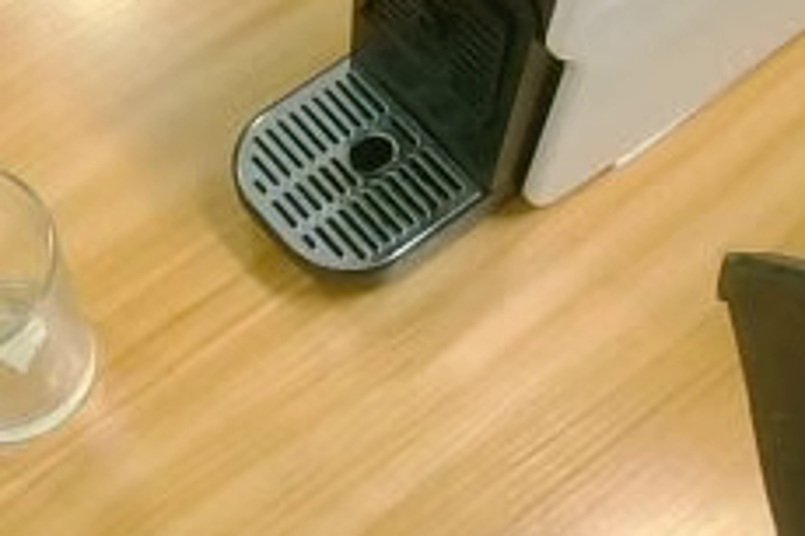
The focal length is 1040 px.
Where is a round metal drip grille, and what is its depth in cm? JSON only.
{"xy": [337, 169], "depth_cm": 40.3}
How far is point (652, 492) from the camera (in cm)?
38.2
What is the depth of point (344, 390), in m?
0.395
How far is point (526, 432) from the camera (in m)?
0.390
